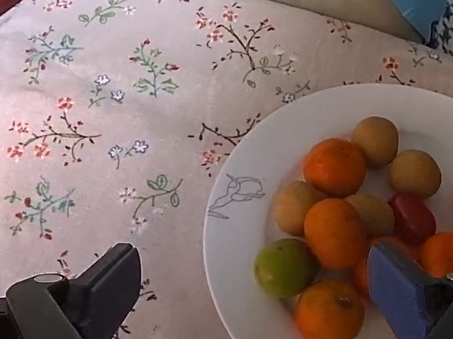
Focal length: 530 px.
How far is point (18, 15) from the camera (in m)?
0.388
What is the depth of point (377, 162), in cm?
28.7
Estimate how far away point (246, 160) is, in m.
0.290
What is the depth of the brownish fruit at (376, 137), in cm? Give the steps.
Actual size ≈ 2.8 cm
Endpoints: (364, 119), (392, 160)
Size in the image = √((392 - 364)² + (160 - 119)²) = 50 px
Depth = focal length × actual size / size in the image = 530 × 2.8 / 50 = 29.7 cm
